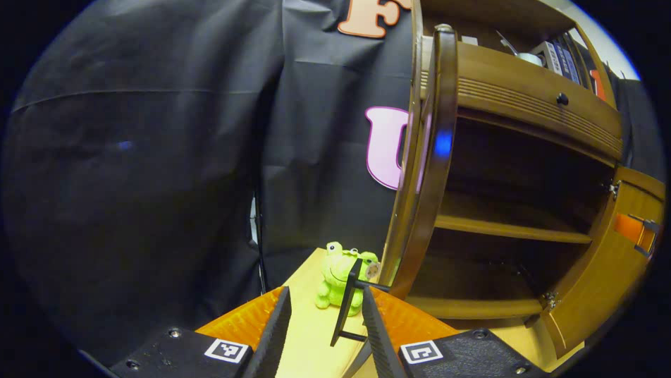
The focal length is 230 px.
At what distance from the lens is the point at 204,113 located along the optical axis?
0.376m

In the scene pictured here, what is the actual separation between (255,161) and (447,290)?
0.597m

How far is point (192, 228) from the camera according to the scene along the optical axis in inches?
17.30

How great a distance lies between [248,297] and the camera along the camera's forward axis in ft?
2.379

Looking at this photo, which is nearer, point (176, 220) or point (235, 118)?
point (176, 220)

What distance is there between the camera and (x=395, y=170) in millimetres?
696

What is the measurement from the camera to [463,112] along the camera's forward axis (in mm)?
303

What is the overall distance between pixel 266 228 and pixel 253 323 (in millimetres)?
626

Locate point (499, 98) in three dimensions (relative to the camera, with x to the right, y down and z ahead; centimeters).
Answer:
(27.2, -16.9, 27.1)

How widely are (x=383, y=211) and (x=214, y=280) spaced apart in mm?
606

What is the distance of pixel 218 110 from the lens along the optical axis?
0.404m

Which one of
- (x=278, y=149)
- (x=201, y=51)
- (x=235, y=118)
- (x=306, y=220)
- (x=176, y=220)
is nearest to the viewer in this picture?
(x=201, y=51)

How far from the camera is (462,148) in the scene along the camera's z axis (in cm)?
60.2

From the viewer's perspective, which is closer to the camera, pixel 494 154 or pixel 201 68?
pixel 201 68

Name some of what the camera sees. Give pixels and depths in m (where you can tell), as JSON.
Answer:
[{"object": "light wooden floor board", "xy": [309, 369]}, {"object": "green frog toy", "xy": [337, 277], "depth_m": 0.528}]

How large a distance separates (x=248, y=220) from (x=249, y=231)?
49 mm

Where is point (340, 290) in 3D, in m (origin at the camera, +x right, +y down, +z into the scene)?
(0.014, 0.313, 0.554)

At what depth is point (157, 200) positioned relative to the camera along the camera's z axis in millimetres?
337
